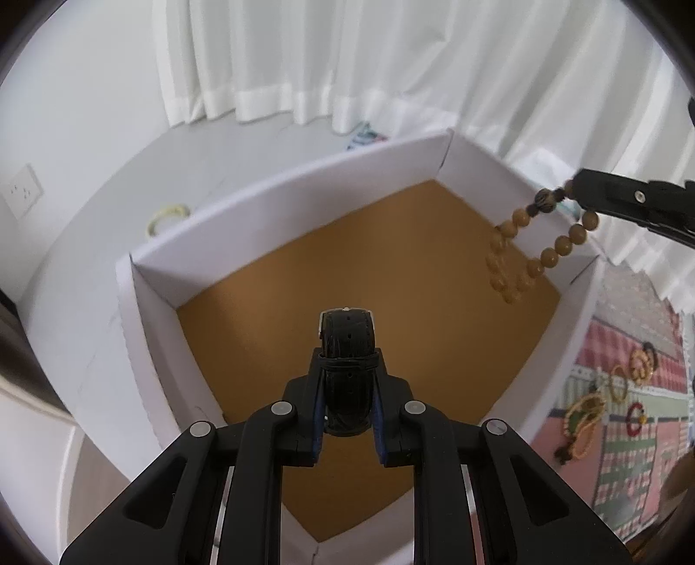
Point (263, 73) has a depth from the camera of 45.1 cm.
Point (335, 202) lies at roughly 32.3 cm from the camera.
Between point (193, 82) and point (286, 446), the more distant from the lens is point (193, 82).
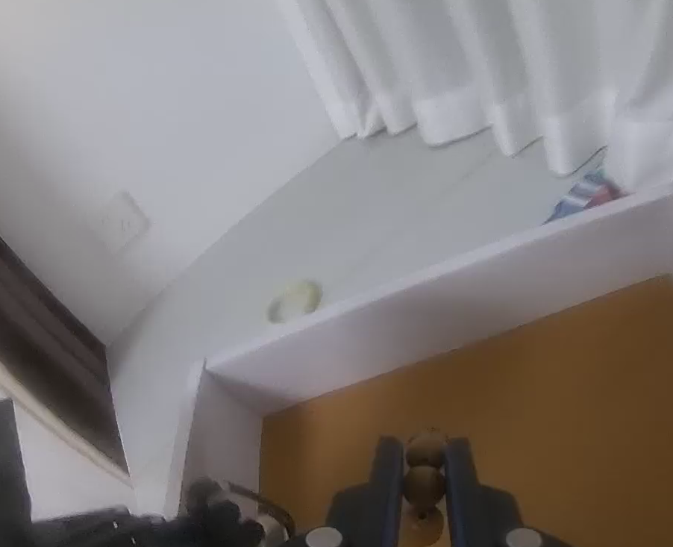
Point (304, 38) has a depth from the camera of 80.7 cm.
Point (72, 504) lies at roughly 74.0 cm from the camera.
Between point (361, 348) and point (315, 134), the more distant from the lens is point (315, 134).
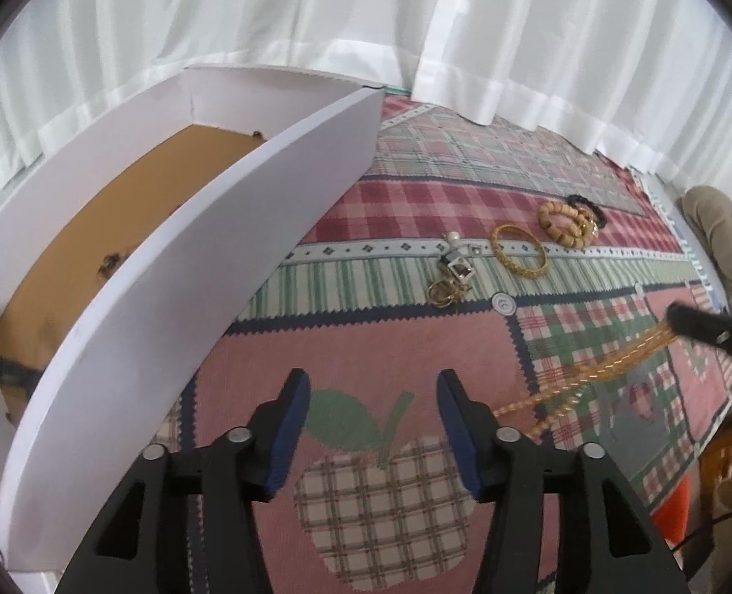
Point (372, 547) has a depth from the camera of 13.2 cm.
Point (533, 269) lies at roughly 26.8 cm from the camera.
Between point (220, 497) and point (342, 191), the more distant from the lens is point (342, 191).
